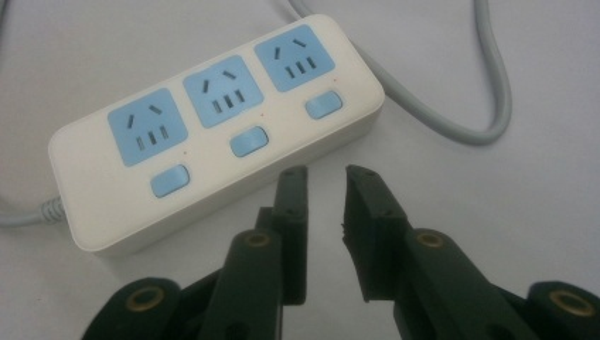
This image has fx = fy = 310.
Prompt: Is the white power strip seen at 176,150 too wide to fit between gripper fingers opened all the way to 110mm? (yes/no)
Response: no

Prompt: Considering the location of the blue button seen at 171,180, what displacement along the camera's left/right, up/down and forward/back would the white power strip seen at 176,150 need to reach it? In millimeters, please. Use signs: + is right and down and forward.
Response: [+0, +14, -4]

